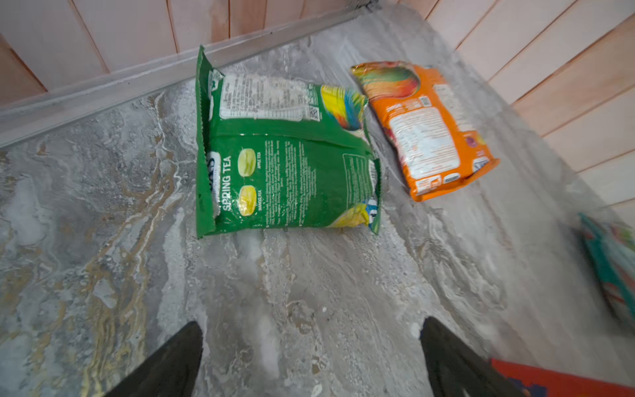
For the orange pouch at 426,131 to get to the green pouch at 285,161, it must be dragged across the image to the left.
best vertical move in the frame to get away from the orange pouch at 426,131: down
